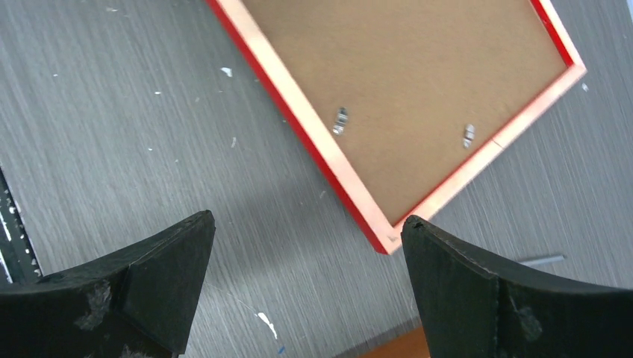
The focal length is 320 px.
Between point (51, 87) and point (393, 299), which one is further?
point (393, 299)

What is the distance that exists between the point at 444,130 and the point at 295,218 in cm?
16.7

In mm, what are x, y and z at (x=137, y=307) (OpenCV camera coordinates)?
(-48, 34, 87)

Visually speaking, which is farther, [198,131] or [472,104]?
[472,104]

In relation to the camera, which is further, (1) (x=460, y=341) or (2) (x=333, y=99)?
(2) (x=333, y=99)

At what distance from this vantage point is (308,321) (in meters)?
0.303

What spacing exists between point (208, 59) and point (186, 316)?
239 mm

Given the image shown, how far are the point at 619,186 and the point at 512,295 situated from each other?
1.556 feet

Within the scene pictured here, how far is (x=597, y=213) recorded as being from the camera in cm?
38.8

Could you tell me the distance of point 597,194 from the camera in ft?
1.276

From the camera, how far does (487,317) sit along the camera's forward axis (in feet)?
0.254

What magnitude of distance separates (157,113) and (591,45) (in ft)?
1.653

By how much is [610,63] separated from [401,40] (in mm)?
300

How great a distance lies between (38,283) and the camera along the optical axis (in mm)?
69

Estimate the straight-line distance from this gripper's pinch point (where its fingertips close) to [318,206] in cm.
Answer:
16.0

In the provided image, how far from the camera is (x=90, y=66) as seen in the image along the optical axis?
26.7 centimetres

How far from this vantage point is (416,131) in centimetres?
30.1

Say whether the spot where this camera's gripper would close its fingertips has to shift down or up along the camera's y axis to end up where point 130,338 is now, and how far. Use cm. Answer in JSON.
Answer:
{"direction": "down", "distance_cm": 2.3}

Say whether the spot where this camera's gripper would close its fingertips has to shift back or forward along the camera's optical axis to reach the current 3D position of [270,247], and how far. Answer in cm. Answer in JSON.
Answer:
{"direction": "forward", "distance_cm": 14.8}

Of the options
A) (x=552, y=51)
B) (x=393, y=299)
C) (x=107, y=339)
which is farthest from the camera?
(x=552, y=51)

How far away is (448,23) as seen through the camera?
327 millimetres

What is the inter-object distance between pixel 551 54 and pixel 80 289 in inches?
18.09

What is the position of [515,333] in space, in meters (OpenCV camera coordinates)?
(0.042, 0.031, 0.067)

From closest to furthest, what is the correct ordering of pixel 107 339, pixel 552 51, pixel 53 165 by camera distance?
pixel 107 339, pixel 53 165, pixel 552 51

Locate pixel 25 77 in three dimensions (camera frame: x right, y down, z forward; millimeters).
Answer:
(-231, -84, 256)

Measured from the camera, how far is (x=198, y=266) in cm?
13.3

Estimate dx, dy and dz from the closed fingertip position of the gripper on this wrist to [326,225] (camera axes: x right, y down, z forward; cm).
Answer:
(1.6, 2.3, 16.1)
